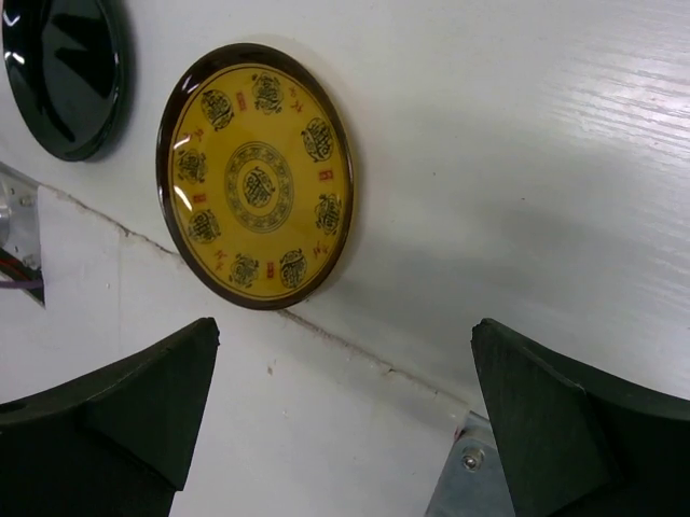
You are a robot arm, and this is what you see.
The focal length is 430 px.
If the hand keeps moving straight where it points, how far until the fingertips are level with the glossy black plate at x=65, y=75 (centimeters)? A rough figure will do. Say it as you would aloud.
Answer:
Twenty-five centimetres.
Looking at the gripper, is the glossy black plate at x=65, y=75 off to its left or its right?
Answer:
Left.
